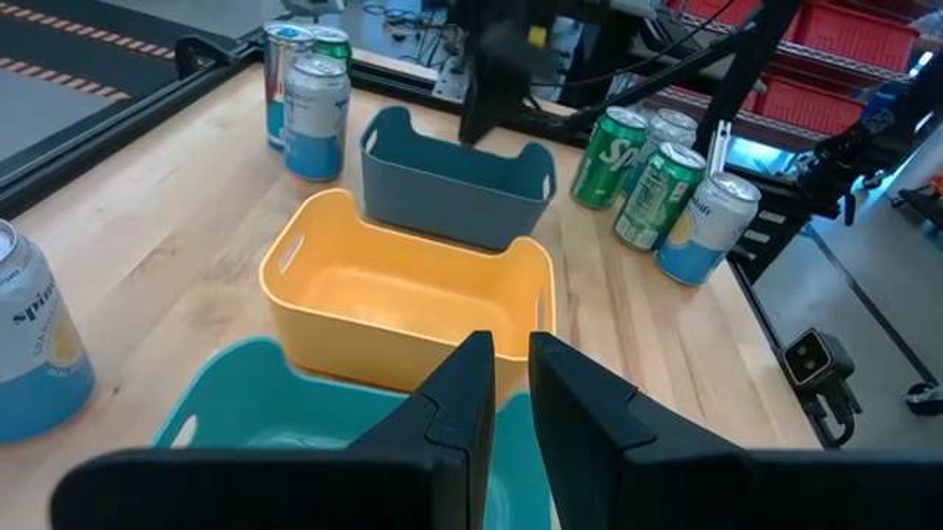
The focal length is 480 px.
If you spun the picture half a turn, which of the blue can at pixel [47, 374] or the blue-and-silver soda can at pixel [316, 81] would sit higher in the frame? the blue can
Starting at the blue can at pixel [47, 374] and applying the offset to the blue-and-silver soda can at pixel [316, 81] twice, on which side of the blue-and-silver soda can at pixel [316, 81] do you land, right or left? right
In photo terms, if a rope tied to the blue-and-silver soda can at pixel [316, 81] is pulled leftwards, does the blue-and-silver soda can at pixel [316, 81] move toward the centre or away from the centre? away from the centre
If this photo were rotated 90 degrees clockwise, would the blue can at pixel [47, 374] end up nearer the top or bottom? top
